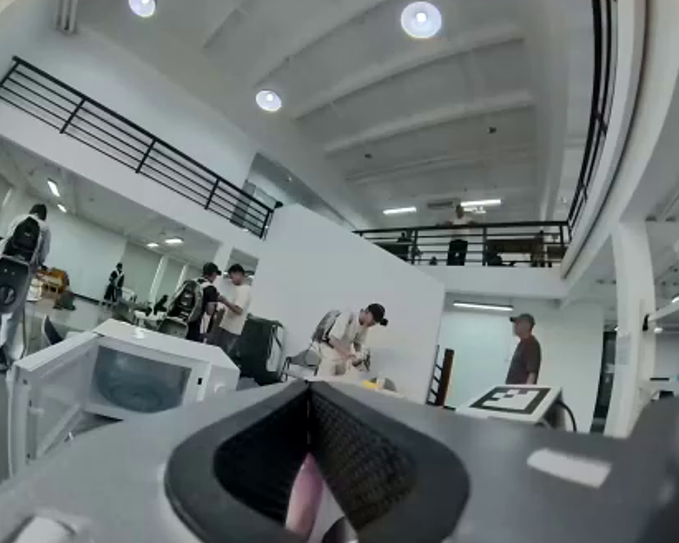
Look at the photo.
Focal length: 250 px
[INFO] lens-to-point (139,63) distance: 2.87 m
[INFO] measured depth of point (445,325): 4.87 m
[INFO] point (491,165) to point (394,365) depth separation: 2.18 m
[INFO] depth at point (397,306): 3.23 m
